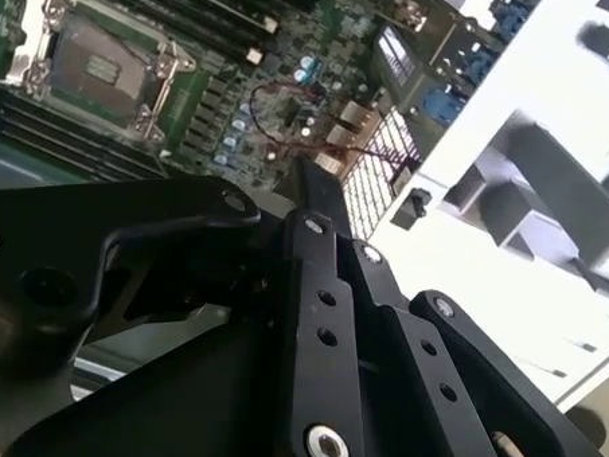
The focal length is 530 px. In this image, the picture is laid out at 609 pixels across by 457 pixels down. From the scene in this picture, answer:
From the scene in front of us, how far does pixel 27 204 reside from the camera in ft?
0.263

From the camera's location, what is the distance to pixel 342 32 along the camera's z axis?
320mm

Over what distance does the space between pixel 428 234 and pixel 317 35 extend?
18.9 cm

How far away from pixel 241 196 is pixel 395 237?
119 millimetres

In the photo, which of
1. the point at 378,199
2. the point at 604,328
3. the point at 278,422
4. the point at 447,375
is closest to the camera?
the point at 278,422

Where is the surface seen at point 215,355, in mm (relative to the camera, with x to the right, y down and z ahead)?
(-13, 19, 78)

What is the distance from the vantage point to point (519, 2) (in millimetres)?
203

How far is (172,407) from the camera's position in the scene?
67 mm

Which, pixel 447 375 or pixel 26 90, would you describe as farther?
pixel 26 90

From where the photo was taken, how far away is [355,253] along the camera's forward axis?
118mm

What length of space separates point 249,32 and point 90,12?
0.314 feet

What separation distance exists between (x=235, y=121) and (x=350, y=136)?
7.4cm

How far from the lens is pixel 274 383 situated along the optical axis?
7.1 cm

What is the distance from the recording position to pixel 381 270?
0.119 m

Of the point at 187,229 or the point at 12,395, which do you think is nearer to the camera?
the point at 12,395

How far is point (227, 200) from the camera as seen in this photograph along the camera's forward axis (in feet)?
0.364

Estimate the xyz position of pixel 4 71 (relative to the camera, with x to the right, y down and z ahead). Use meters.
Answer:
(-0.192, -0.100, 0.329)

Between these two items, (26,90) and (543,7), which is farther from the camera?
(26,90)

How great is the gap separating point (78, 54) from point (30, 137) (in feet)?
0.236

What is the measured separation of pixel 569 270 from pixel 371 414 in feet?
1.404

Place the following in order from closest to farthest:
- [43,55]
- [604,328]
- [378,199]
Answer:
[378,199]
[43,55]
[604,328]

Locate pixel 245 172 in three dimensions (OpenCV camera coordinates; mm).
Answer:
(-42, -39, 371)

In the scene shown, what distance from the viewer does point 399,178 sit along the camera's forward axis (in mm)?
225
